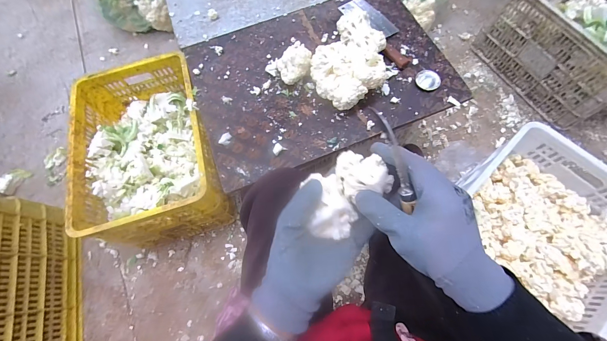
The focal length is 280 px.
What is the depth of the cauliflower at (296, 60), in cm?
77.4
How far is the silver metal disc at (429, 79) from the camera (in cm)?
77.2
